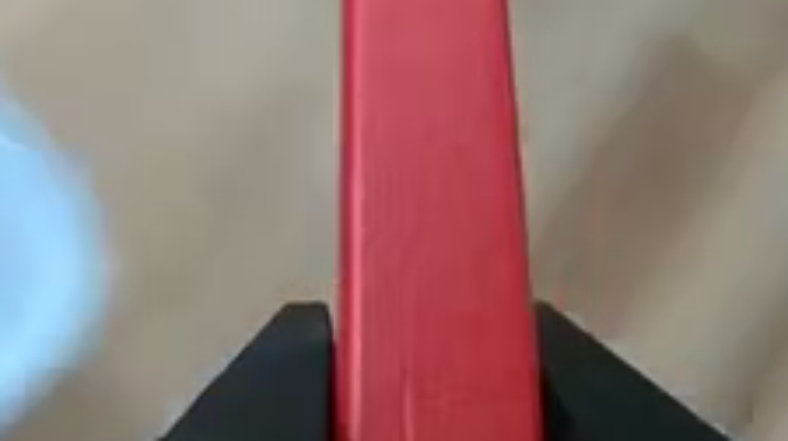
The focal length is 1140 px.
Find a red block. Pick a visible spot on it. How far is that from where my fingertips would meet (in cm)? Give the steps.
Where the fingertips would meet: at (417, 367), depth ≈ 11.0 cm
Red block: at (439, 439), depth ≈ 8.0 cm
Forward = object depth − fingertip depth = 8.0 − 11.0 = -3.0 cm
Right of the fingertips ≈ -0.1 cm
Down from the fingertips ≈ 0.0 cm
Total distance = √(forward² + right² + down²) = √((-3.0)² + (-0.1)² + 0.0²) = 3.0 cm
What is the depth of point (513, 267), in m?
0.09
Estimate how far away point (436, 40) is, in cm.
9.8
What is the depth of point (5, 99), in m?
0.28
